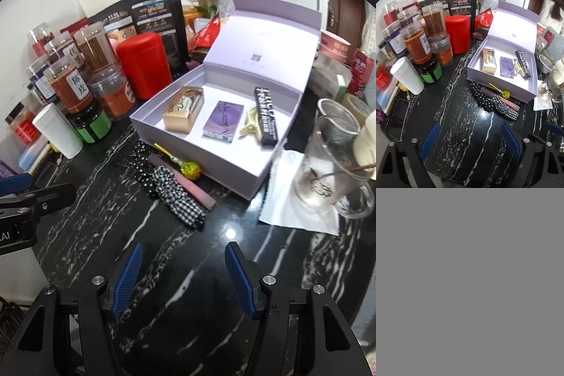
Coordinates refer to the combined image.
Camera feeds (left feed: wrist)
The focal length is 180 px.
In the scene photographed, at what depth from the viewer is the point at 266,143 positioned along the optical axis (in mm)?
256

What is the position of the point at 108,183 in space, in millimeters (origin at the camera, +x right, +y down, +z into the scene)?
(-136, -8, 284)

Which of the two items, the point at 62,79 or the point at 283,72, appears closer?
the point at 62,79

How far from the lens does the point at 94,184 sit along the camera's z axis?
28.9cm

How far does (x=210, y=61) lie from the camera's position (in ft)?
1.05

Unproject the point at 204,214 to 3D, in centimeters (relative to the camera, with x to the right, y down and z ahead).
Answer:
(2.0, 3.3, 21.8)

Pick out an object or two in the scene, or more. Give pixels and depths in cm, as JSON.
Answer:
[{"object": "open lavender box", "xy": [248, 179], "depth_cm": 19.9}]

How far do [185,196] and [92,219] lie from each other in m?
0.16

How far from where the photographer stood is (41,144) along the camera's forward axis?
0.32 metres

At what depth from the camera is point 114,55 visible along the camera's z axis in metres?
0.26

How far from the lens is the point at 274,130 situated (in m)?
0.25

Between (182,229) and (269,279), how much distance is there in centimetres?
16.4

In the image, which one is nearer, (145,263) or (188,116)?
(145,263)

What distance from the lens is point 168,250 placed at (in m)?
0.22

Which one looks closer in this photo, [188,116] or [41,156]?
[188,116]

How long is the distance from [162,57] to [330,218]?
0.43m

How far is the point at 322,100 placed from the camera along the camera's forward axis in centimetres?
23.8

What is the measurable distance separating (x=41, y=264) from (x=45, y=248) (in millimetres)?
34
